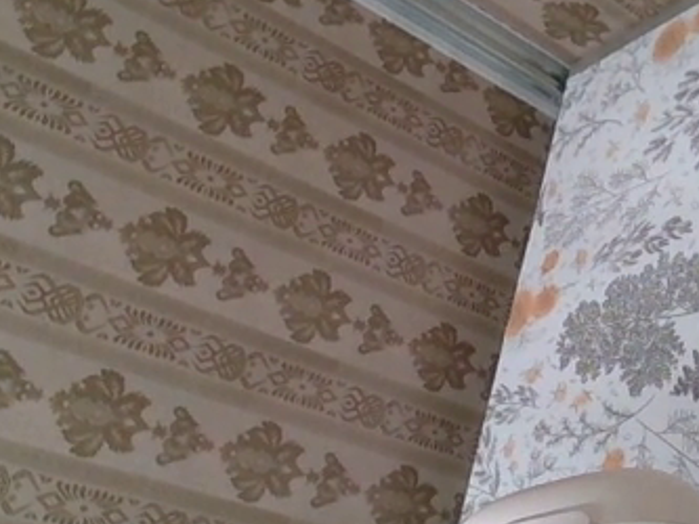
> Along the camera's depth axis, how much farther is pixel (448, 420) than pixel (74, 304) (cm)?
Estimated 10.6 centimetres.
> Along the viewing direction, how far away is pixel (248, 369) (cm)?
71.4 centimetres or so.
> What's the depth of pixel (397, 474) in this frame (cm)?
I'd estimate 74.6 centimetres.
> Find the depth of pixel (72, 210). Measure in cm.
Pixel (72, 210) sits about 68.4 centimetres away.
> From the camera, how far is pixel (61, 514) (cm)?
Pixel (61, 514) sits about 64.0 centimetres away.
